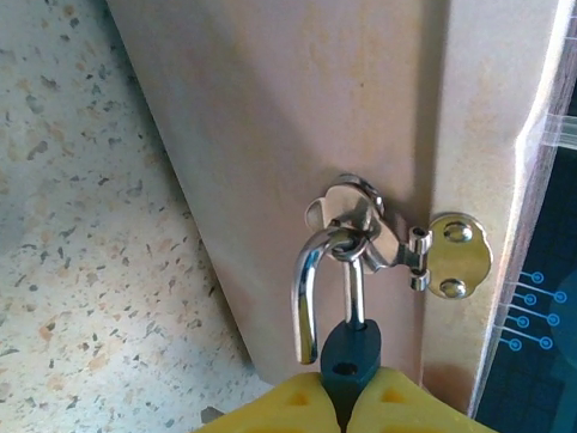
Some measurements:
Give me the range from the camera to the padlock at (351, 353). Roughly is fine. around 9 cm
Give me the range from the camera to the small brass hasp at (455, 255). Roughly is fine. around 8 cm
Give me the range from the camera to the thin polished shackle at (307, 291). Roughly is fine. around 9 cm
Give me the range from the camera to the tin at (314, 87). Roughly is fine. around 8 cm
